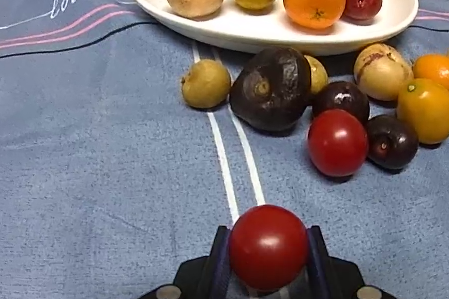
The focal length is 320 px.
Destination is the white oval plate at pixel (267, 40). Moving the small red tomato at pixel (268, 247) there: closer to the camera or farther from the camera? farther
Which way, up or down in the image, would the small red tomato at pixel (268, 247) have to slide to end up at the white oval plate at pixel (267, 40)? up
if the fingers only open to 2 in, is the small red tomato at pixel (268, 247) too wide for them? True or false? False.
